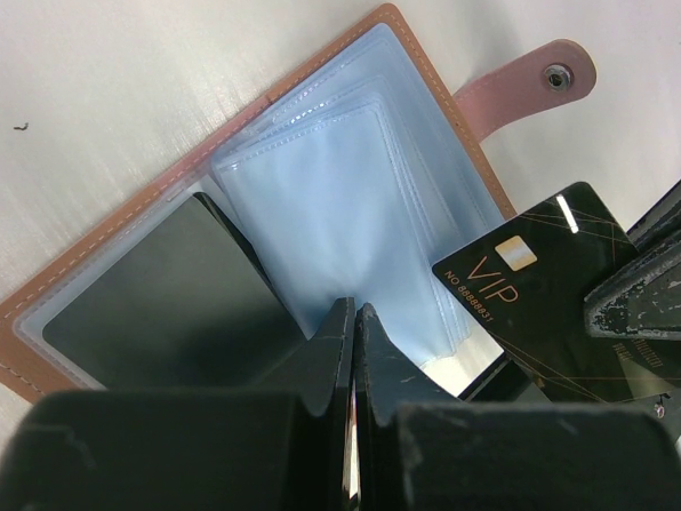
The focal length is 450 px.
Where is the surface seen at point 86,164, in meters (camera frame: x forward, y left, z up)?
(0.117, 0.066, 0.024)

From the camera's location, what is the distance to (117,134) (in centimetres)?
12.0

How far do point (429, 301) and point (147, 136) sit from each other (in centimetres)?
10.2

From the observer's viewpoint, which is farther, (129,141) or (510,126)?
(510,126)

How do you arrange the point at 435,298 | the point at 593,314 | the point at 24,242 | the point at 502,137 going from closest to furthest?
the point at 24,242 → the point at 593,314 → the point at 435,298 → the point at 502,137

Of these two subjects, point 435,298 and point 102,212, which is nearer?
point 102,212

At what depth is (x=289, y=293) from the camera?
5.48 inches

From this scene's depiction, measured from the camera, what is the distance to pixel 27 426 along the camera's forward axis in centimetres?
3.4

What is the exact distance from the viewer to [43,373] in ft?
0.365

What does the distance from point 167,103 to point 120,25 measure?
2.2 centimetres

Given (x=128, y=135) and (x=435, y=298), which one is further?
(x=435, y=298)

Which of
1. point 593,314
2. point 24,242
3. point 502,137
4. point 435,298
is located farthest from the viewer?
point 502,137

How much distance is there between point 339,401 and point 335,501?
1.5 centimetres

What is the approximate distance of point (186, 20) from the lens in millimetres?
125

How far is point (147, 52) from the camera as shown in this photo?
121mm

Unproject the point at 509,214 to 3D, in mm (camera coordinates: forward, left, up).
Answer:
(179, -68, 17)

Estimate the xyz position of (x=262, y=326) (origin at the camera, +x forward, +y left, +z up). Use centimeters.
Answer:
(13.4, 2.3, -2.1)

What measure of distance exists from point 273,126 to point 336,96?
0.022 m

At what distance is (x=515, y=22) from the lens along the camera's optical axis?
181mm

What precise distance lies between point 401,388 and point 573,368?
0.100 metres

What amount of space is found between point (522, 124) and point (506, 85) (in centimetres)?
3.3

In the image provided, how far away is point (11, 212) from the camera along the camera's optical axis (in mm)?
111

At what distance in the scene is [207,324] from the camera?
0.412 ft
